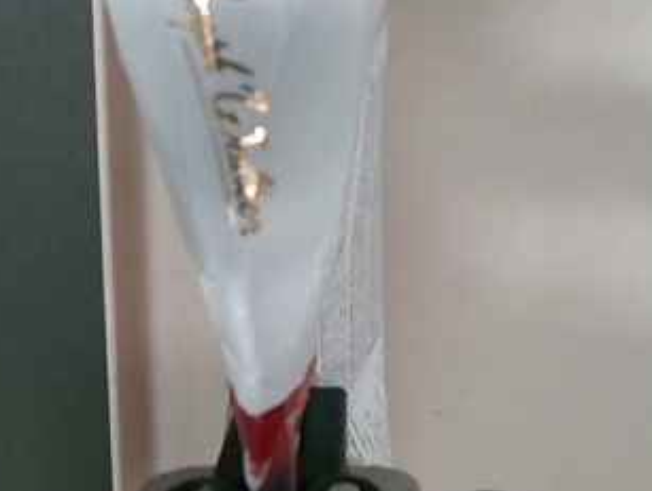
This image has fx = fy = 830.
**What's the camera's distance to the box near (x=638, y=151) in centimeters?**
Approx. 22.1 cm

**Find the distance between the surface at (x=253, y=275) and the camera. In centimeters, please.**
Approx. 11.0 cm

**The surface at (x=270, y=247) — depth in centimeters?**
Approx. 11.0 cm

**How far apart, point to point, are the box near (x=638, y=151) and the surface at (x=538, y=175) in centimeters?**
Approx. 2.8 cm

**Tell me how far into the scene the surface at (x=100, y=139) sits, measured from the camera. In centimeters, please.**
Approx. 22.0 cm

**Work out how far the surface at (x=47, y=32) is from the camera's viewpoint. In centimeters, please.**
Approx. 22.2 cm

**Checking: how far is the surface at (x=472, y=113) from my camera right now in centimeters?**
Approx. 22.1 cm

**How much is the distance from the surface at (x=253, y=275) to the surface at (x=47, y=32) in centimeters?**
Approx. 14.5 cm

